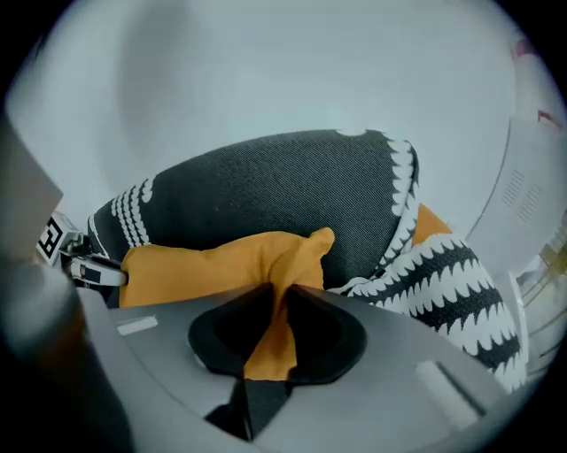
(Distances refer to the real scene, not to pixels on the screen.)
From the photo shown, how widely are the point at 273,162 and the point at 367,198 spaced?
0.146 metres

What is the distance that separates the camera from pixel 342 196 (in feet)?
0.581

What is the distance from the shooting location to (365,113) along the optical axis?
15.8 centimetres

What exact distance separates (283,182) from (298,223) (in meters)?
0.063

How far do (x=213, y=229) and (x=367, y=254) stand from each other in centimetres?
25.9

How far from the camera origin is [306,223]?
0.194 metres

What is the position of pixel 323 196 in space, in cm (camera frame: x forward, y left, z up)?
(18.2, -5.7, 3.8)

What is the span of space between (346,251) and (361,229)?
41 millimetres

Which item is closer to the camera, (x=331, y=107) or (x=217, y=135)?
(x=331, y=107)

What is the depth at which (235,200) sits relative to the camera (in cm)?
20.0

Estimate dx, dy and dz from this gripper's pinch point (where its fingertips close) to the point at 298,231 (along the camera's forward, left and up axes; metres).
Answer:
(0.091, -0.029, 0.042)

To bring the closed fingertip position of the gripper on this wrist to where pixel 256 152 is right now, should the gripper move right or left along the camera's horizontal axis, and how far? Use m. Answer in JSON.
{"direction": "left", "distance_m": 0.032}

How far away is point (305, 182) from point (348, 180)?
61mm

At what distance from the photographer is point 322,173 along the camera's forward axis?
0.175 m

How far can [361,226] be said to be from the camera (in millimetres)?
184

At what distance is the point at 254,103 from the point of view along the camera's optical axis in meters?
0.171

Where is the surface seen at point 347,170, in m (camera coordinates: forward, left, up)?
(0.168, -0.090, 0.074)

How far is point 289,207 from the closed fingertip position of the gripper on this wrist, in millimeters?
116

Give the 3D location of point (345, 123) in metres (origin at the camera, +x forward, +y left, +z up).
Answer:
(0.173, -0.099, 0.161)

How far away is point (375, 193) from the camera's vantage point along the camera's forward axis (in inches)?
6.67

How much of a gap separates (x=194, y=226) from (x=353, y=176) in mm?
275

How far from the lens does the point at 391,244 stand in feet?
0.590
